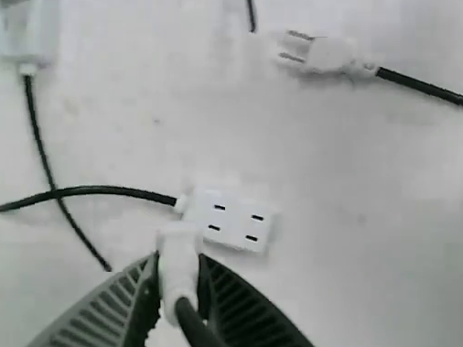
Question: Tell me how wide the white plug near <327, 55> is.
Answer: 1.9 centimeters

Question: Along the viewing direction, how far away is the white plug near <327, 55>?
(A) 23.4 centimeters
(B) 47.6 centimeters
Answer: A

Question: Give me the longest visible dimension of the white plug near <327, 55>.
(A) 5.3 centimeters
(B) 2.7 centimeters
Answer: A

